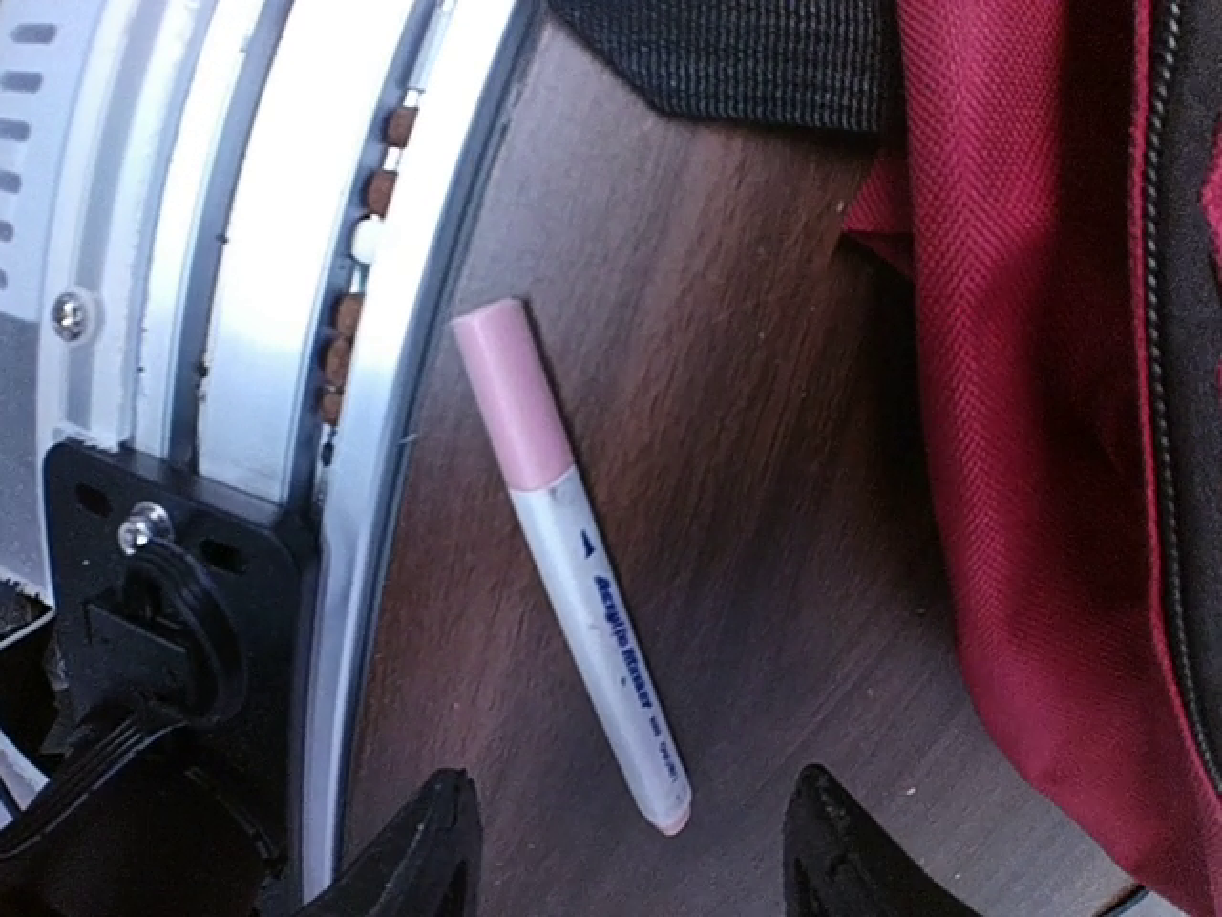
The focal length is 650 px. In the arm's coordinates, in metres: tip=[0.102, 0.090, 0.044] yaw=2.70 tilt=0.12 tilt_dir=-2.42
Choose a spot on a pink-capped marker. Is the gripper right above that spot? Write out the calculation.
Pink-capped marker: pixel (571, 564)
Going straight down, the gripper lands at: (622, 689)
Gap right in the image ≈ -0.009 m
Gap up in the image ≈ 0.028 m
Image right, in the arm's axes = (cos(yaw), sin(yaw)) = (cos(2.70), sin(2.70)) = (-0.904, 0.427)
Image up, in the arm's axes = (-sin(yaw), cos(yaw)) = (-0.427, -0.904)
Move = gap right * image right + gap up * image up = -0.009 * (-0.904, 0.427) + 0.028 * (-0.427, -0.904) = (-0.004, -0.029) m
Target = tip + move = (0.102, 0.090) + (-0.004, -0.029) = (0.098, 0.061) m
Length of the move = sqrt((-0.004)^2 + (-0.029)^2) = 0.029 m
Lined up (within 0.02 m)? 0.029 >= 0.02, so no
